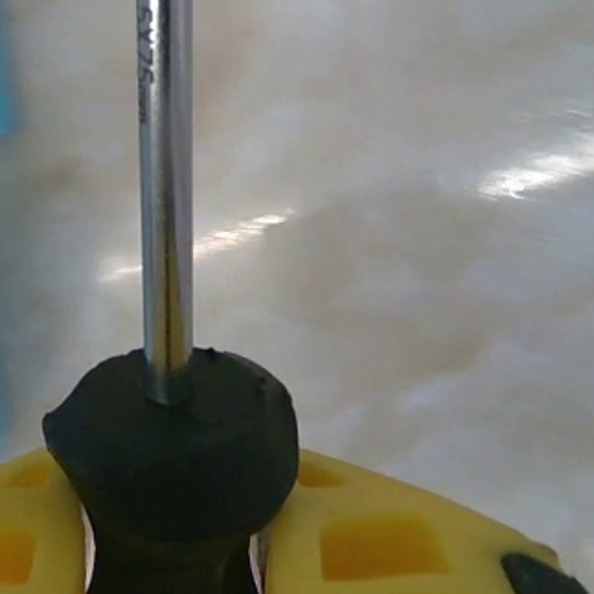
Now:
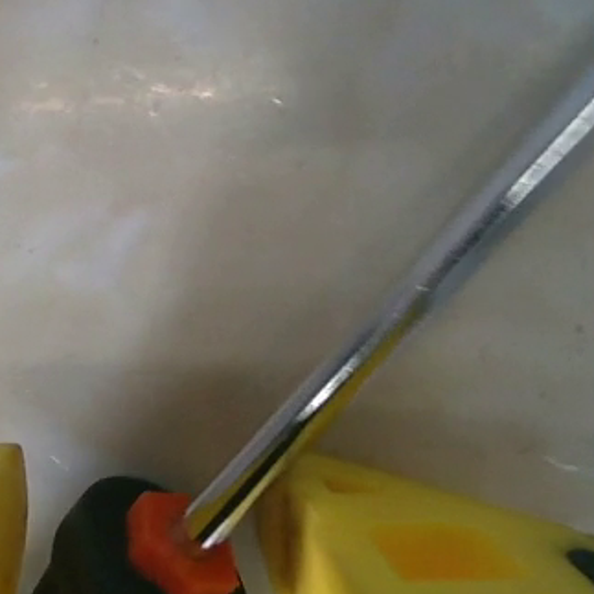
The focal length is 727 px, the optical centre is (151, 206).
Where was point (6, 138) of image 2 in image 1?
out of view
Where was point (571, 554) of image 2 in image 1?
on the gripper
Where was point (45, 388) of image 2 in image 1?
out of view
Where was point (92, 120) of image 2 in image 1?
out of view
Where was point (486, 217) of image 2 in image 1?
out of view
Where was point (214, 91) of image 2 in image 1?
out of view
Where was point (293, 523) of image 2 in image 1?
on the gripper
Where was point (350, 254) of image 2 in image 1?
out of view
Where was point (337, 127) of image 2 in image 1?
out of view
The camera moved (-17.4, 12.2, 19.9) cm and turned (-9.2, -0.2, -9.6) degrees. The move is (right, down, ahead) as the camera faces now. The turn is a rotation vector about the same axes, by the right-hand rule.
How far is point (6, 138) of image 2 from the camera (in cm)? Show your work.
Match in image 1: out of view, so can't triangulate
Estimated depth ≈ 9.5 cm
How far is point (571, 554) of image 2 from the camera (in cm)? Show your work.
Match in image 1: it moves with the camera, so can't triangulate
Estimated depth ≈ 6.3 cm
